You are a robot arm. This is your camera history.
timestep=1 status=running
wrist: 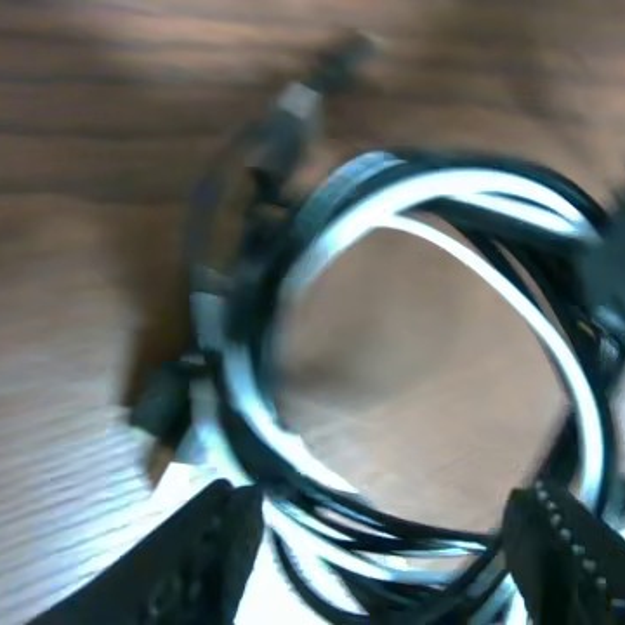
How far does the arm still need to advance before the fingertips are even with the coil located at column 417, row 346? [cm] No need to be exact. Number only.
11
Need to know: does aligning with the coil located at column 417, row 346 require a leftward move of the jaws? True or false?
false
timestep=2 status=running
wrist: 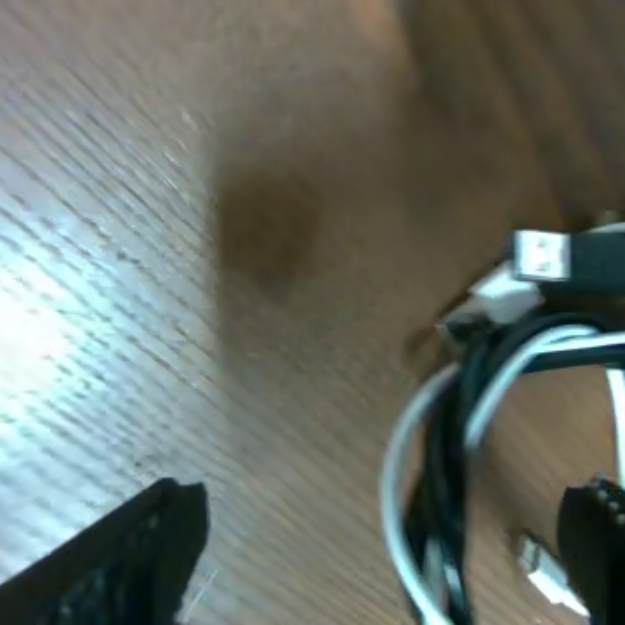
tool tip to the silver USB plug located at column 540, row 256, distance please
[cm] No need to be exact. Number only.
8
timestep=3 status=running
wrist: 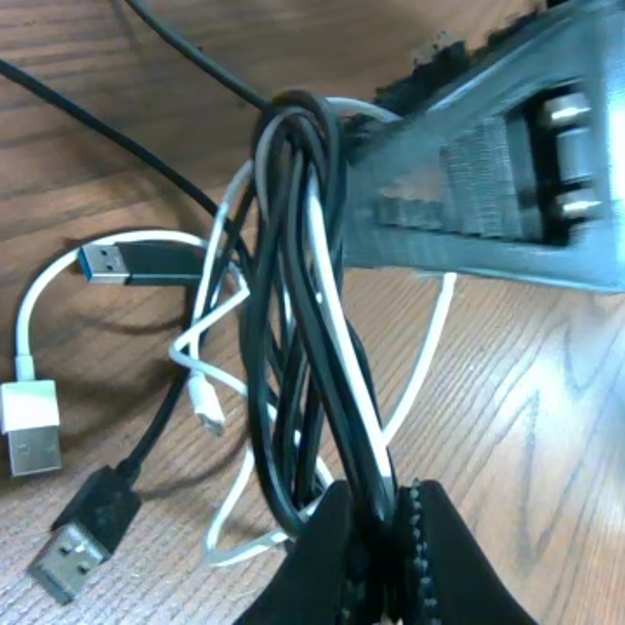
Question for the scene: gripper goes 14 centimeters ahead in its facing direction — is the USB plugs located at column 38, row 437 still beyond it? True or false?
false
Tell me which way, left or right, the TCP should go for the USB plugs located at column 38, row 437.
left
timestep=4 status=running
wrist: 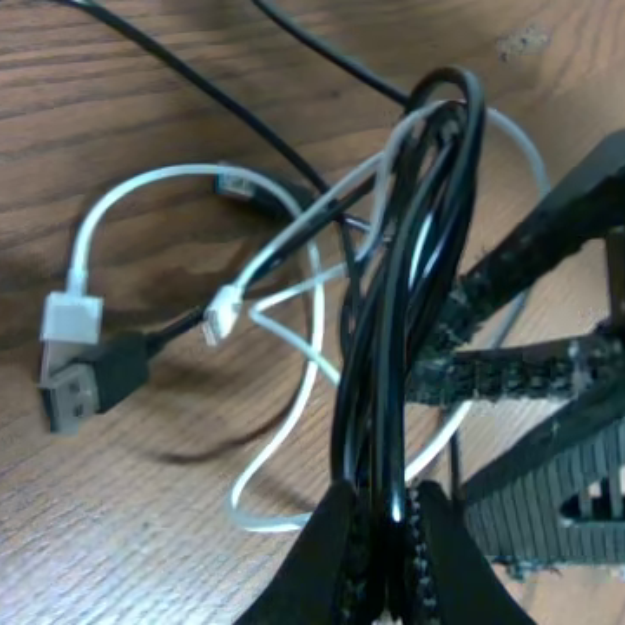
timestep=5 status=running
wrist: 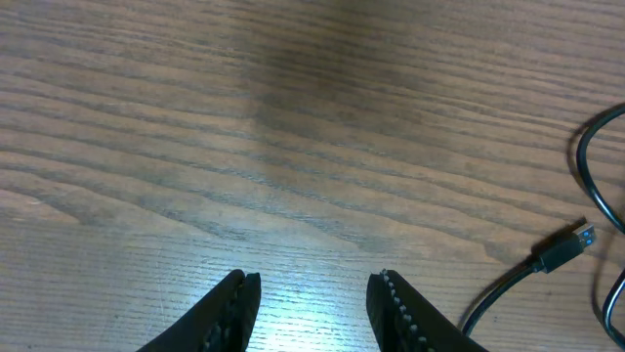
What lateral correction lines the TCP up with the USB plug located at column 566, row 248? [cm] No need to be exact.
right 16
